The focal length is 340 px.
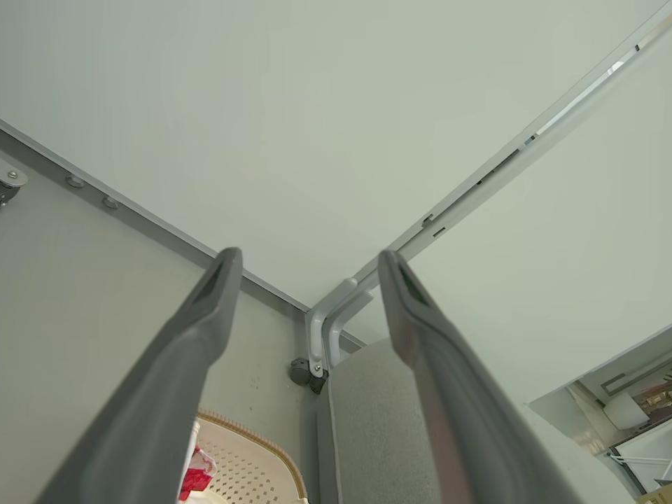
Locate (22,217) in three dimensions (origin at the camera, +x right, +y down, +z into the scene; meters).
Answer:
(-0.600, -0.066, 0.581)

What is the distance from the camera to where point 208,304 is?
0.08 meters

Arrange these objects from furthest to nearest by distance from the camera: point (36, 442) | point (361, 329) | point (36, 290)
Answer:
point (361, 329), point (36, 290), point (36, 442)

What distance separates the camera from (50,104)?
581mm

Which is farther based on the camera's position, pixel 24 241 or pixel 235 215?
pixel 235 215

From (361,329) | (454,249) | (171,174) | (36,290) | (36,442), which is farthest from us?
(361,329)

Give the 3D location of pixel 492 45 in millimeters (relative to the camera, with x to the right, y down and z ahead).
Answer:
(294, -389, 652)

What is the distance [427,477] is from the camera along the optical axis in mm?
498

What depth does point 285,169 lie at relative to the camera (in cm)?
73.3

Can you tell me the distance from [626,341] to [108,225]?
167.4 cm

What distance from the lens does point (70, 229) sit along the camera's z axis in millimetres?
646

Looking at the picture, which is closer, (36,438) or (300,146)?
(36,438)

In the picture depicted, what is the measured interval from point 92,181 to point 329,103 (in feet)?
1.75

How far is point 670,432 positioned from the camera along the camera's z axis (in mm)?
3117

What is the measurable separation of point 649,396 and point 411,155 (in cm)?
521.0

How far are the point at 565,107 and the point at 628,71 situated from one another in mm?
131

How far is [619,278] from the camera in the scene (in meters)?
1.08

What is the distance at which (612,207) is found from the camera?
0.92 meters

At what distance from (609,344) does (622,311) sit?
17.4 cm

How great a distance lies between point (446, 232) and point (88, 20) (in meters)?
0.87

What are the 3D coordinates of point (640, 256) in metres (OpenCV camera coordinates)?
(0.867, 0.012, 1.034)

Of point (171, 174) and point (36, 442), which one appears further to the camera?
point (171, 174)

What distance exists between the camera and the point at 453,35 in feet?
2.07
